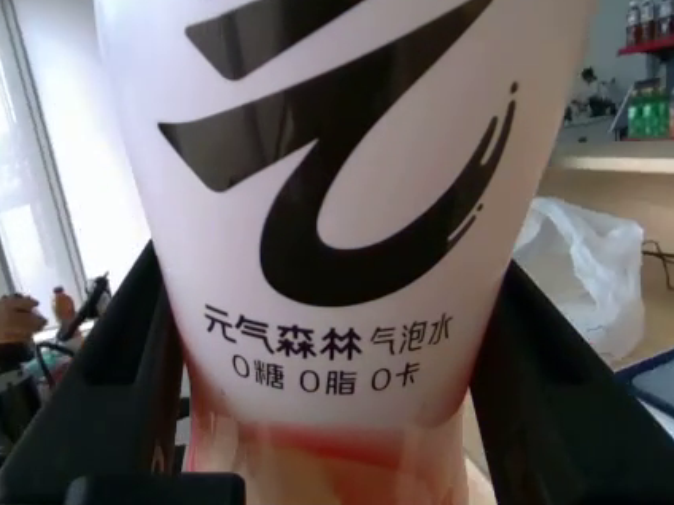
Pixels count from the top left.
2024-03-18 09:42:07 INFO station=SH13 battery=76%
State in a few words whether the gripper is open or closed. closed around an object
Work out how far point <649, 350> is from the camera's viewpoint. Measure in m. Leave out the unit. 0.574
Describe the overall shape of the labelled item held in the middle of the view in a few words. rounded, like a cylinder
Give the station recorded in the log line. SH13
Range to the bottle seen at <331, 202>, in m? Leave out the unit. 0.062
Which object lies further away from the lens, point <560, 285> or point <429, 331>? point <560, 285>
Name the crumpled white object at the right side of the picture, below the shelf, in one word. bag
